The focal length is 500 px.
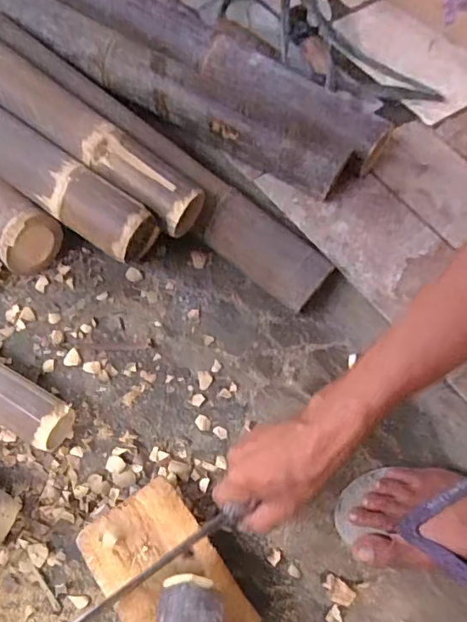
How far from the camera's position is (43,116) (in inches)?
23.88

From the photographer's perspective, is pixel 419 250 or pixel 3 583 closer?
pixel 3 583

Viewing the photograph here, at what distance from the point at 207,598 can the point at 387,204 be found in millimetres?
528

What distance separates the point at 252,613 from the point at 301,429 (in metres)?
0.190

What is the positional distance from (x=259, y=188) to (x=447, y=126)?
262 millimetres

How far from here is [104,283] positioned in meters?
0.651

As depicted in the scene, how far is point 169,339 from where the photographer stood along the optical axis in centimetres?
61.9

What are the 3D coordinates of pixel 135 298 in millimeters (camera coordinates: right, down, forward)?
(-127, -10, 646)

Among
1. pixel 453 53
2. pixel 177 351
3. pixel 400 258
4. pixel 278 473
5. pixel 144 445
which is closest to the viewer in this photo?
pixel 278 473

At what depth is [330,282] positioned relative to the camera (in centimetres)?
65.7

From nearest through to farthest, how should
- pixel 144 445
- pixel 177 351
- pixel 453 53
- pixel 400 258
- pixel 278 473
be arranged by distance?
1. pixel 278 473
2. pixel 144 445
3. pixel 177 351
4. pixel 400 258
5. pixel 453 53

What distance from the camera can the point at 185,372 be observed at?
598mm

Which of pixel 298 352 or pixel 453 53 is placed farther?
pixel 453 53

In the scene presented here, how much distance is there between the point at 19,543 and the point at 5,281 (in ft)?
1.102

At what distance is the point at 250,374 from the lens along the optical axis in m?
0.610

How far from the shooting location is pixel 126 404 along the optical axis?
56.7 centimetres

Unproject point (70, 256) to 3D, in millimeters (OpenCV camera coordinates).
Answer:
(-217, -65, 670)

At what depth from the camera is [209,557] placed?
44.8 cm

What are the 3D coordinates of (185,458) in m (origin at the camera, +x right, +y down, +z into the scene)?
(-0.054, 0.167, 0.541)

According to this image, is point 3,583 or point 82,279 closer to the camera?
point 3,583

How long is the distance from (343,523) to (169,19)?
646 mm

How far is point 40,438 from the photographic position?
18.82 inches

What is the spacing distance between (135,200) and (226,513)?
0.345 meters
